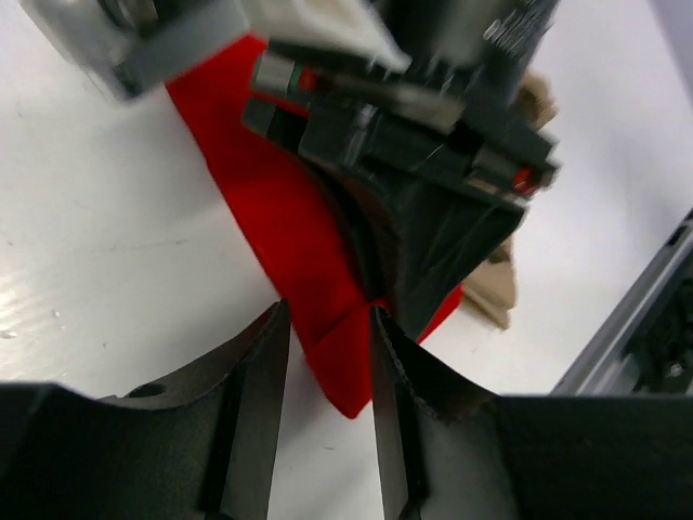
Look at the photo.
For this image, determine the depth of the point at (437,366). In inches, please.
3.6 inches.
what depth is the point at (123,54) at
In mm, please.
77 millimetres.
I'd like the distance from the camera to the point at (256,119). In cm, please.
13.4 centimetres.
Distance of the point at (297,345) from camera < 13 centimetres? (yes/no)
No.
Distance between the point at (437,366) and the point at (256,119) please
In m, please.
0.094 metres.
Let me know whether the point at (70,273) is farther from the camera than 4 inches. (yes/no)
Yes.
